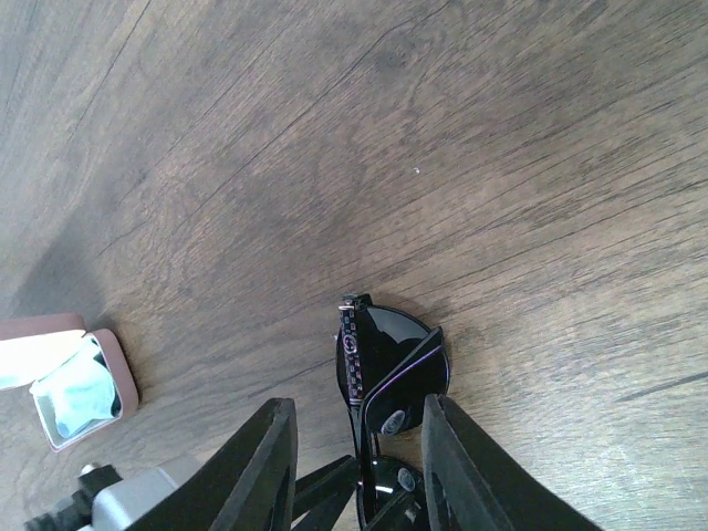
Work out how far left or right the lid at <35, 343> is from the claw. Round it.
Left: 0.23 m.
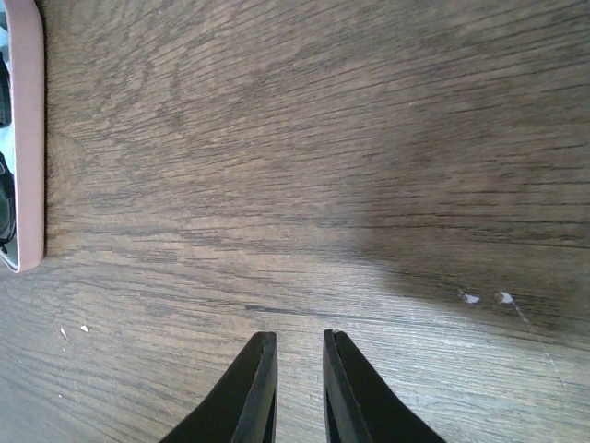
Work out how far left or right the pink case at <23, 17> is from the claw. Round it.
Left: 0.12 m.
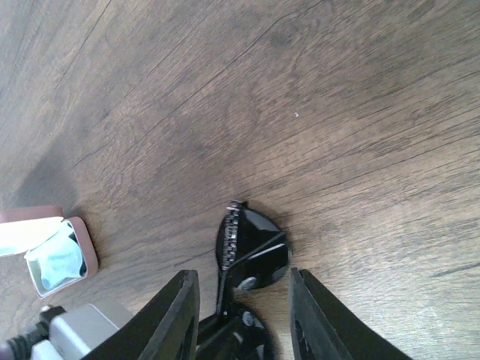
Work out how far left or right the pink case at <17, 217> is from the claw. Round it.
Left: 0.22 m.
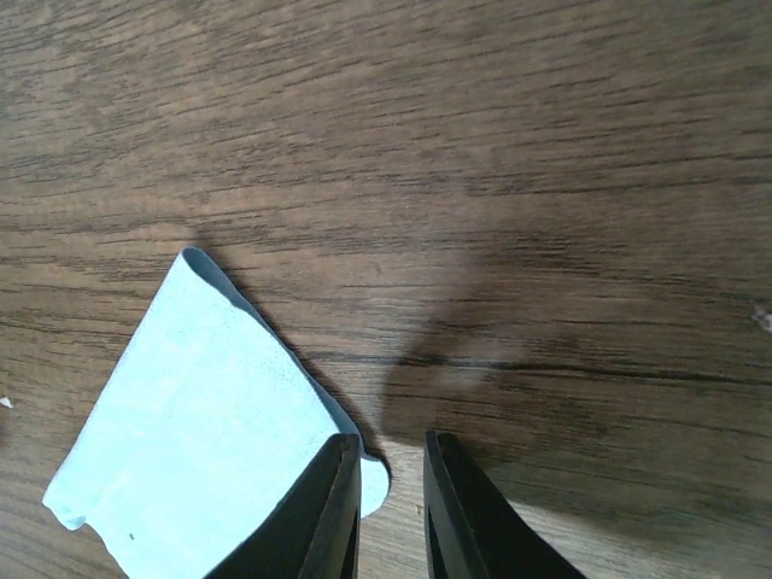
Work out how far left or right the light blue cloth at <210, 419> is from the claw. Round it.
Left: 0.05 m.
